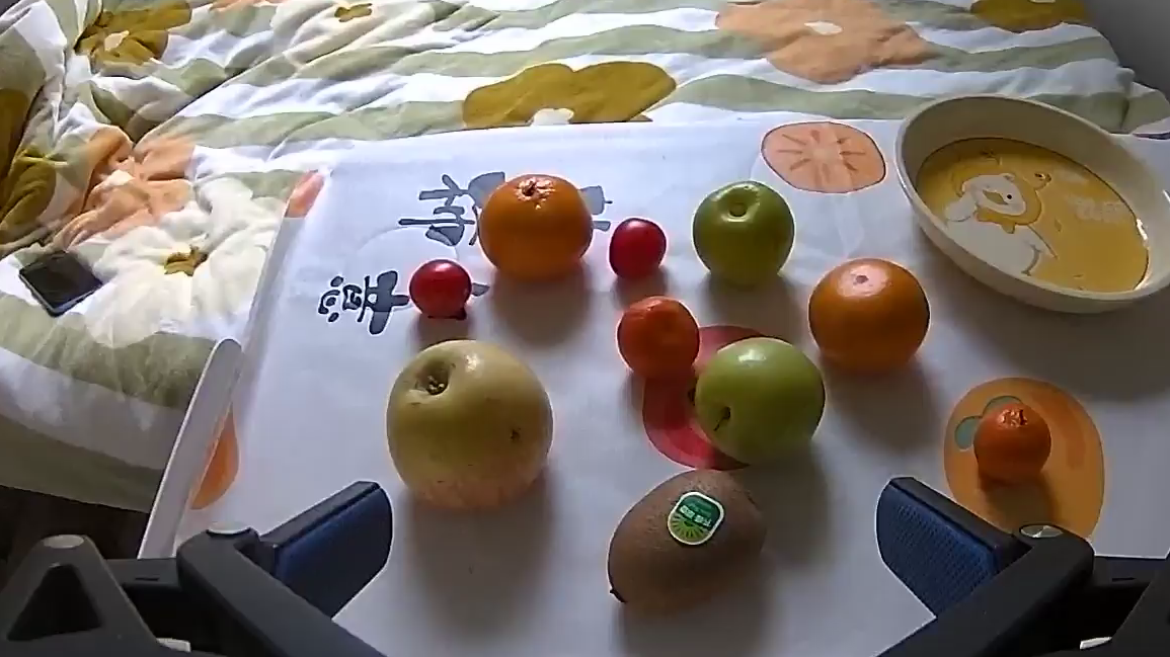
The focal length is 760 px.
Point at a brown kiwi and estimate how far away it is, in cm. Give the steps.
Location: (659, 576)
Endpoints: (613, 590), (749, 497)
Apparent size = √((749 − 613)² + (590 − 497)²) = 165 px
Actual size ≈ 6.3 cm
Distance = focal length × actual size ÷ apparent size = 760 × 6.3 ÷ 165 = 29.0 cm
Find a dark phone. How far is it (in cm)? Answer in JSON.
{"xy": [58, 278], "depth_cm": 71.8}
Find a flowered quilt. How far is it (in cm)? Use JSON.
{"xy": [137, 118], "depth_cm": 92.1}
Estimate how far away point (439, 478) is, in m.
0.29
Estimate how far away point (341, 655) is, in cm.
6.9
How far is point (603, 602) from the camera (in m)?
0.29
